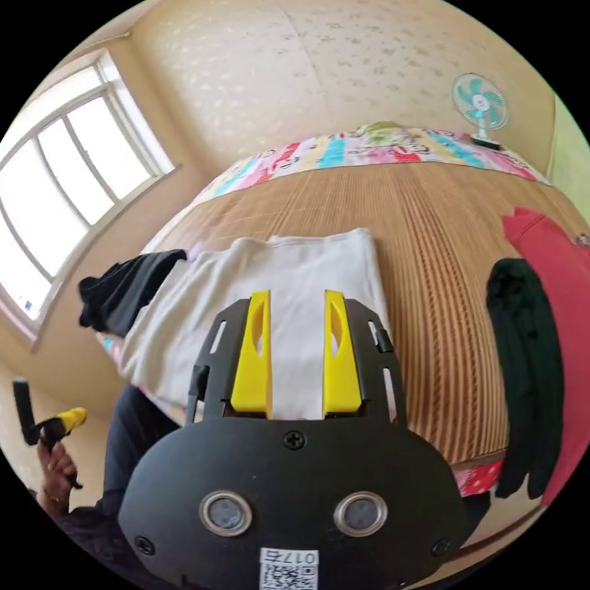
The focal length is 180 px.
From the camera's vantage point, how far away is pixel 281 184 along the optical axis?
62.5 cm

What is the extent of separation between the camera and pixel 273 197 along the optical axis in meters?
0.56

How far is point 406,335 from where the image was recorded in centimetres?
19.9

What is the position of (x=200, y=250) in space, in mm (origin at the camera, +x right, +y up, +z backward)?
(-285, 134, -508)

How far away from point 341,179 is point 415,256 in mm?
386

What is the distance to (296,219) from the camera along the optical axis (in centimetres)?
43.1

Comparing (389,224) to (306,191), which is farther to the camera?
(306,191)

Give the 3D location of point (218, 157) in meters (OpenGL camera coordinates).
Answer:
(-0.694, 1.252, -1.328)

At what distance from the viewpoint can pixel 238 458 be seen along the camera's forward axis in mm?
38

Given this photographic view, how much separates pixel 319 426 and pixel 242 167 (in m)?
1.44

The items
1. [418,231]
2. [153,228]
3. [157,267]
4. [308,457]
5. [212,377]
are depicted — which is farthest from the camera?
[153,228]

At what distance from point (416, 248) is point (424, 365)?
0.20m

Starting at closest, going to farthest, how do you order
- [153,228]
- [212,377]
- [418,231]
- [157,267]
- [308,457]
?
[308,457]
[212,377]
[418,231]
[157,267]
[153,228]

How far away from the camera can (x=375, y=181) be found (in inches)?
17.70

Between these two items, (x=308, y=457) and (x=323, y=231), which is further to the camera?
(x=323, y=231)

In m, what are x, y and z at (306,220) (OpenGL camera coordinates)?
(0.027, 0.176, -0.416)

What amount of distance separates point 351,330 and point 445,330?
188 mm

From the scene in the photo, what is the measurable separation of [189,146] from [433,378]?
85.14 inches

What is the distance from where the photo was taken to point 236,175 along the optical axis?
3.320ft

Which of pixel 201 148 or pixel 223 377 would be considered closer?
pixel 223 377

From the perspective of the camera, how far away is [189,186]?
4.377 feet

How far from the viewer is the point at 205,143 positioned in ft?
4.01

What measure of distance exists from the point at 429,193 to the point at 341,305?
47.6 centimetres
